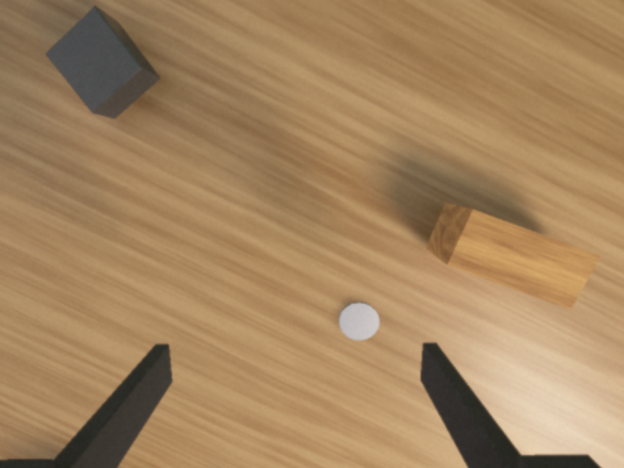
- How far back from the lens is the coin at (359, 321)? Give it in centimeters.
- 19.4cm
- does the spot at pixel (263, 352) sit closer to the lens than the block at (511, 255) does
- no
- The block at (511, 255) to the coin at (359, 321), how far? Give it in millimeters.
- 88mm
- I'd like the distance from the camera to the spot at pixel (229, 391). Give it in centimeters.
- 20.9cm
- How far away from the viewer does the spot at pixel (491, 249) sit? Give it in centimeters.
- 15.0cm
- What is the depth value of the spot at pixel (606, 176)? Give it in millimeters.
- 174mm
